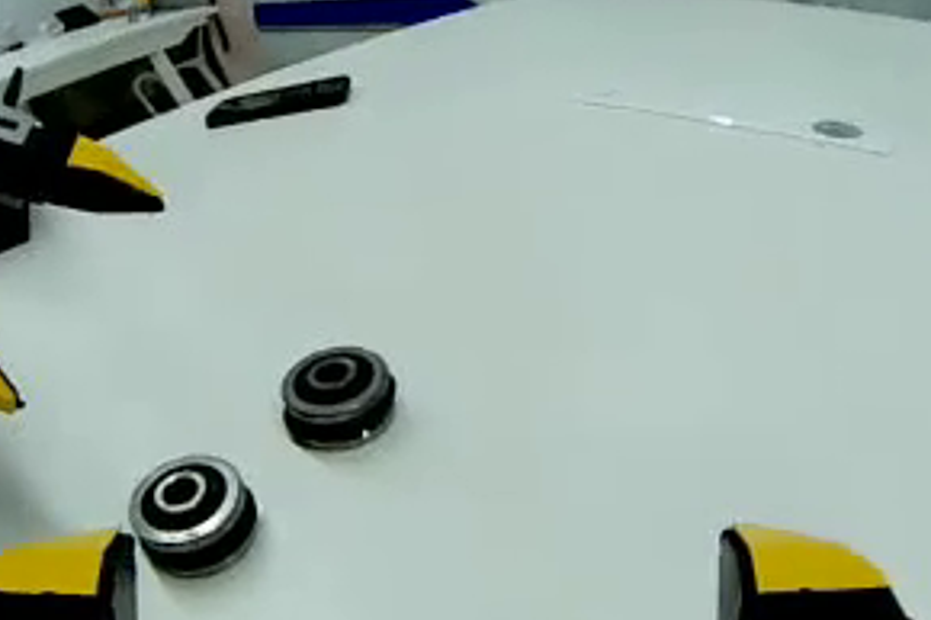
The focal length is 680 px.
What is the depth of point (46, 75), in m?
1.713
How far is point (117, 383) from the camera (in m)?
0.294
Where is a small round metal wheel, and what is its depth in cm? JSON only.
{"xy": [338, 396], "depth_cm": 24.1}
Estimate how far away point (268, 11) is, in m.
3.615
